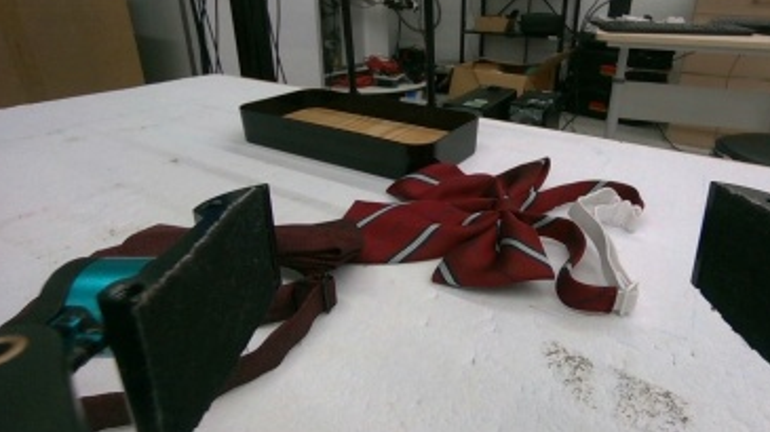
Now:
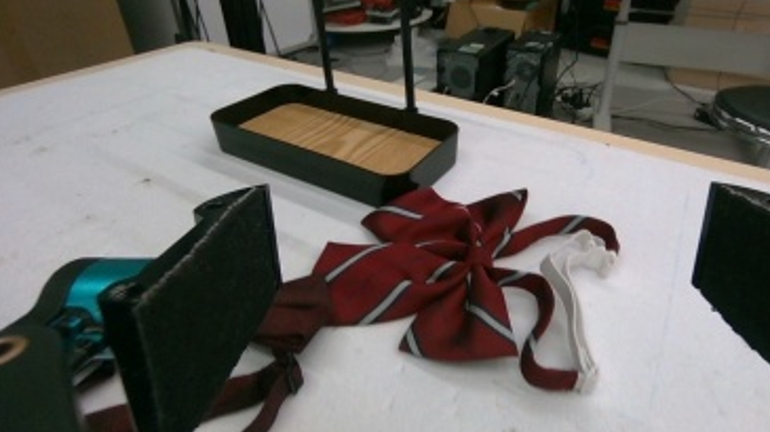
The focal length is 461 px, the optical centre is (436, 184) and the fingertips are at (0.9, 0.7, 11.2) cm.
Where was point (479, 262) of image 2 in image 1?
[509, 209]
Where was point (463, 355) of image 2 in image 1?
[499, 279]
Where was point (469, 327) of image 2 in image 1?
[503, 256]
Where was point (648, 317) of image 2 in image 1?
[680, 259]
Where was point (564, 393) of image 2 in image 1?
[603, 315]
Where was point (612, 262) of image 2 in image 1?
[639, 215]
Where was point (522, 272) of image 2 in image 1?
[550, 217]
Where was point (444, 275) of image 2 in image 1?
[474, 220]
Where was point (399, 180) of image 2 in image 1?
[424, 155]
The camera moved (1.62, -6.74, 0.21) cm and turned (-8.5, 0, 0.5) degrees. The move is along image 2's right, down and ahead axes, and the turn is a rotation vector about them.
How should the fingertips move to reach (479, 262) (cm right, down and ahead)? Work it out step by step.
Same point in image 1: (509, 209)
Lens distortion: small
Corrected for the turn = (509, 209) rotated by (8.5, 0, -0.5) degrees = (509, 140)
Disparity in y = 140 - 262 = -122 px
Pixels from centre = 140 - 184 = -44 px
Depth = (focal length * move down - pixels from centre * move ahead) / disparity = (461 * (-6.74) - (-44) * 0.21) / (-122) = (-3107.14 - (-9.24)) / (-122) = -3097.9 / (-122) = 25.4 cm
Right of the camera = (x - centre x) * depth / focal length = (479 - 436) * 25.4 / 461 = 2.4 cm
Down from the camera = (y - centre y) * depth / focal length = (262 - 184) * 25.4 / 461 = 4.3 cm
From the fingertips = (right, down, depth) - fingertips = (2.4, 4.3, 25.4) - (0.9, 0.7, 11.2) = (1.5, 3.6, 14.2) cm
Between the fingers? no
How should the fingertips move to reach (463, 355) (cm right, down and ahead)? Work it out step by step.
Same point in image 1: (499, 279)
Lens distortion: small
Corrected for the turn = (499, 279) rotated by (8.5, 0, -0.5) degrees = (498, 209)
Disparity in y = 209 - 355 = -146 px
Pixels from centre = 209 - 184 = 25 px
Depth = (focal length * move down - pixels from centre * move ahead) / disparity = (461 * (-6.74) - 25 * 0.21) / (-146) = (-3107.14 - 5.25) / (-146) = -3112.39 / (-146) = 21.3 cm
Right of the camera = (x - centre x) * depth / focal length = (463 - 436) * 21.3 / 461 = 1.2 cm
Down from the camera = (y - centre y) * depth / focal length = (355 - 184) * 21.3 / 461 = 7.9 cm
From the fingertips = (right, down, depth) - fingertips = (1.2, 7.9, 21.3) - (0.9, 0.7, 11.2) = (0.3, 7.2, 10.1) cm
Between the fingers? no
